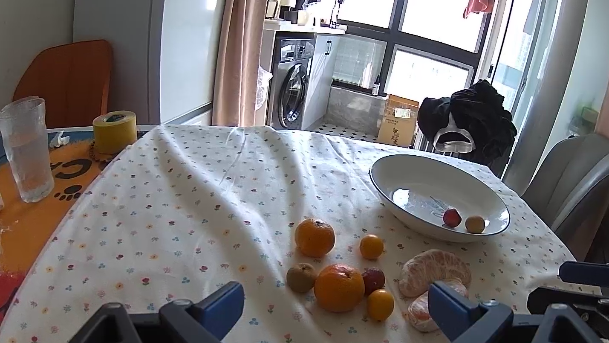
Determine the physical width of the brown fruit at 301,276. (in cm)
The width across the brown fruit at 301,276 works out to 2.4 cm.
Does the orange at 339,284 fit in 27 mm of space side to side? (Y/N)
N
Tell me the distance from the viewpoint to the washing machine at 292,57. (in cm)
The washing machine at 292,57 sits 171.8 cm from the camera.
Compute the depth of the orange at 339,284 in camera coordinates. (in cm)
Along the camera's viewing axis, the orange at 339,284 is 24.8 cm out.
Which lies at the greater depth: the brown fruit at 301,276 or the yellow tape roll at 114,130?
Between the yellow tape roll at 114,130 and the brown fruit at 301,276, the one that lies farther from the camera is the yellow tape roll.
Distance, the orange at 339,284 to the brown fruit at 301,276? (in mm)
In the real scene, the orange at 339,284 and the brown fruit at 301,276 are separated by 34 mm, point to point.
